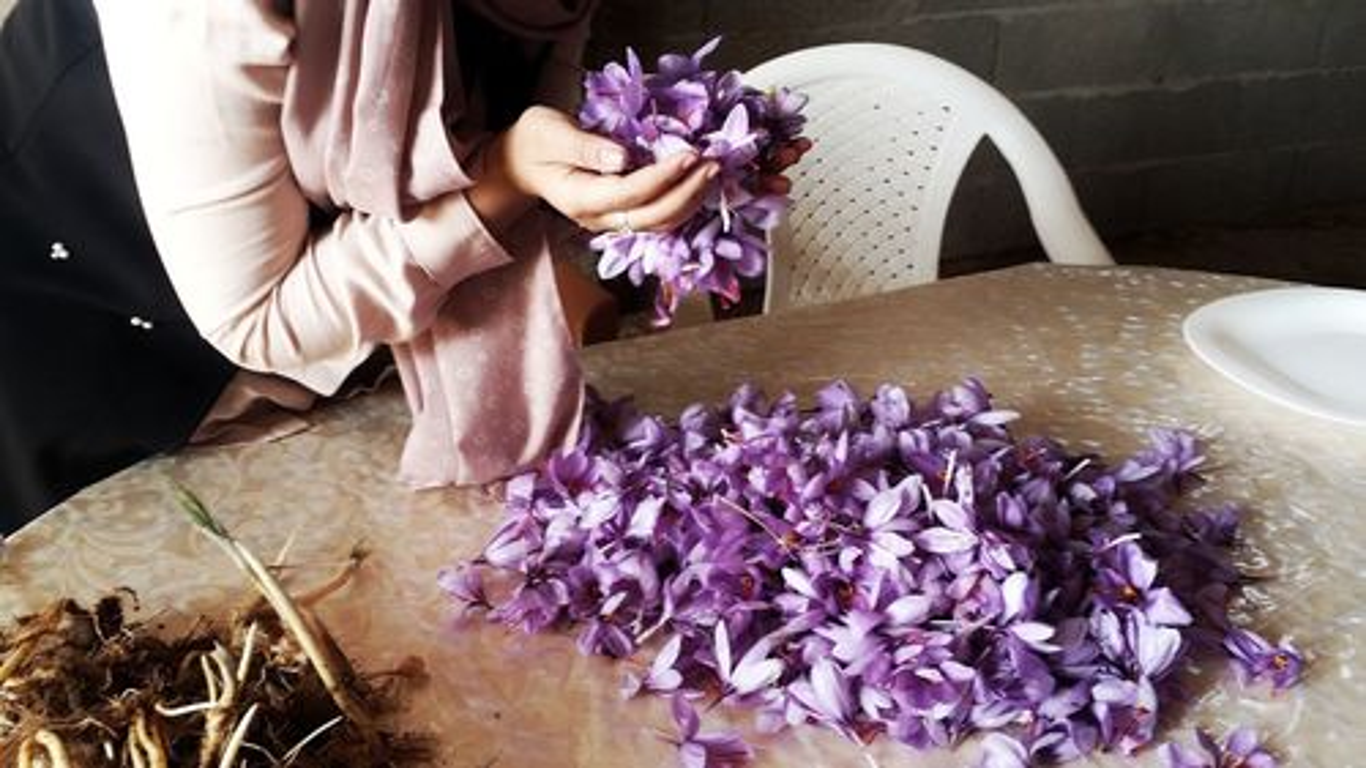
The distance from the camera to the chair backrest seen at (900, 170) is 8.0 feet.
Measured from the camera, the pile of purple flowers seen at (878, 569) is 4.9 feet away.
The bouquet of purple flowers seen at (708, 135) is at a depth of 4.9 feet.
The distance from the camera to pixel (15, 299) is 5.7 feet.
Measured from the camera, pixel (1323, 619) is 5.3 feet away.
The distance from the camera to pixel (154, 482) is 5.7 feet.
